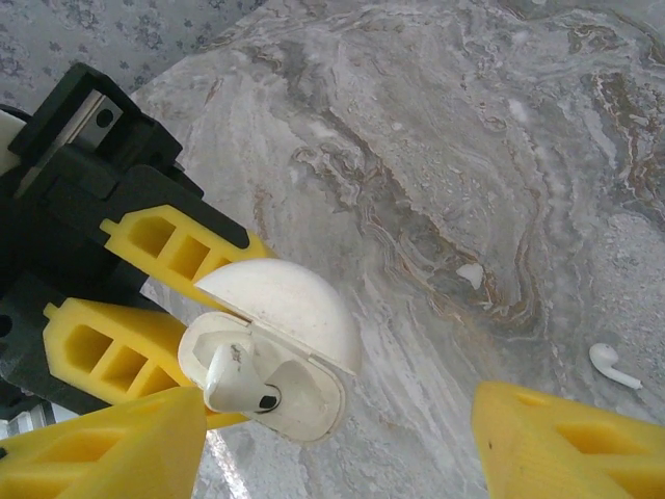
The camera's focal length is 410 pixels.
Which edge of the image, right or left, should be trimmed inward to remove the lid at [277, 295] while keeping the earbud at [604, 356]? Left.
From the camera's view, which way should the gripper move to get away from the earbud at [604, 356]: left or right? Left.
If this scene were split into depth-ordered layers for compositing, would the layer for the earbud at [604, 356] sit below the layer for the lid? Yes.
